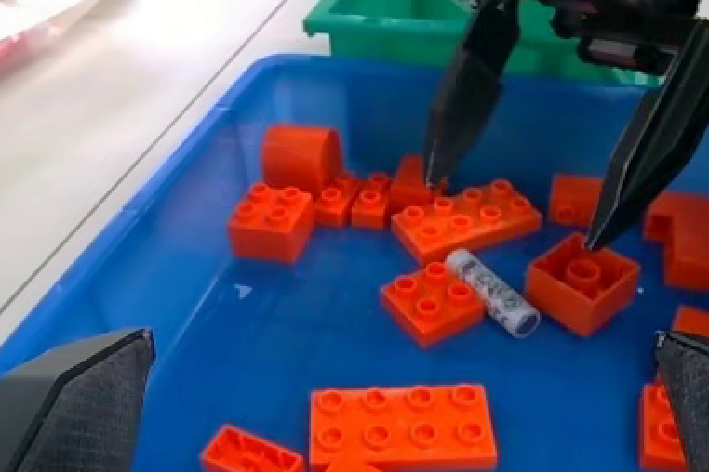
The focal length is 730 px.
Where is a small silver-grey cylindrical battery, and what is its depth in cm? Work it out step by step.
Location: (508, 305)
Edges: (452, 252), (532, 332)
Apparent span = √((532 - 452)² + (332 - 252)²) = 113 px
Actual span ≈ 4.7 cm
Depth = focal length · actual span / apparent span = 730 · 4.7 / 113 = 30.4 cm
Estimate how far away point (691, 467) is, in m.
0.10
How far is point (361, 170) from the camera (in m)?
0.37
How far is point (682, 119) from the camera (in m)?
0.22
